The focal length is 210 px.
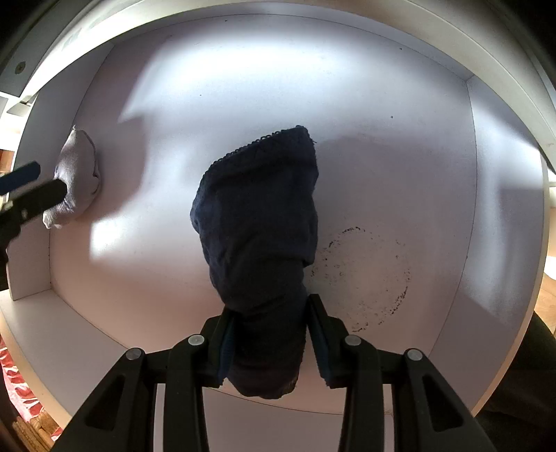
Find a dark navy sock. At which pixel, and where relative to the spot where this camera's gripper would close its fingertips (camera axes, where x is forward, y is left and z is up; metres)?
(257,215), offset (-0.049, 0.008, 0.046)

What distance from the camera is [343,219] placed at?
0.126 metres

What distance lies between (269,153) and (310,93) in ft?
0.263

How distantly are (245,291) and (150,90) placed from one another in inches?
7.19

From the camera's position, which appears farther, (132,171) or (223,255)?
(132,171)

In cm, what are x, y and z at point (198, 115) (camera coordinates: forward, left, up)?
(12.5, 5.4, 8.9)

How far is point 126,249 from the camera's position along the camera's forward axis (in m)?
0.142

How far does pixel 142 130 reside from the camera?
13.0 centimetres

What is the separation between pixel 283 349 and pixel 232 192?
0.245 ft

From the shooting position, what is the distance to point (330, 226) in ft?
0.418

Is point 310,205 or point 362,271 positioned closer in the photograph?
point 310,205

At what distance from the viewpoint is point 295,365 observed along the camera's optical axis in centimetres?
9.9

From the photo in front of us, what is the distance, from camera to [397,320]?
0.425 ft

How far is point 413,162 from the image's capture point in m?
0.117

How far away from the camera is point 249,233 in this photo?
0.080 meters

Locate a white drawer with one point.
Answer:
[504, 194]

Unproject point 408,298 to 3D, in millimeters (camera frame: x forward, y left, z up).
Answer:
(128, -95, -41)

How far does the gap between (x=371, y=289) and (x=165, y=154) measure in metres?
0.172
